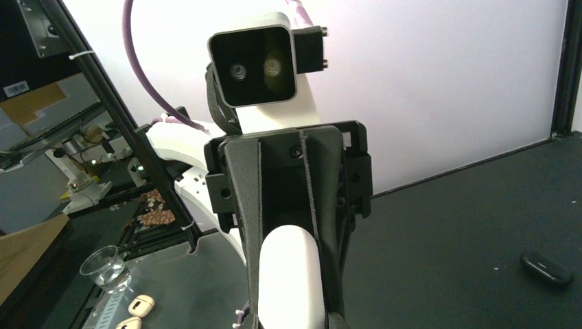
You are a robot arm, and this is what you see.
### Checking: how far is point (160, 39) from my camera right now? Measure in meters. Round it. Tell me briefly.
Looks like 0.59 m.

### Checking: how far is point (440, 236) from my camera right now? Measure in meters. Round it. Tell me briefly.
Looks like 0.58 m.

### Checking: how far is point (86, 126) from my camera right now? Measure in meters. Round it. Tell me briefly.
Looks like 0.81 m.

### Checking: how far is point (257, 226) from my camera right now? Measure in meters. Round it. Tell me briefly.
Looks like 0.13 m.

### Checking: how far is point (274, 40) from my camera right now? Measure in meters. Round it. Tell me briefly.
Looks like 0.15 m.

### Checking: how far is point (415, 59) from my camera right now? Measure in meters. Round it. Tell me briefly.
Looks like 0.65 m.

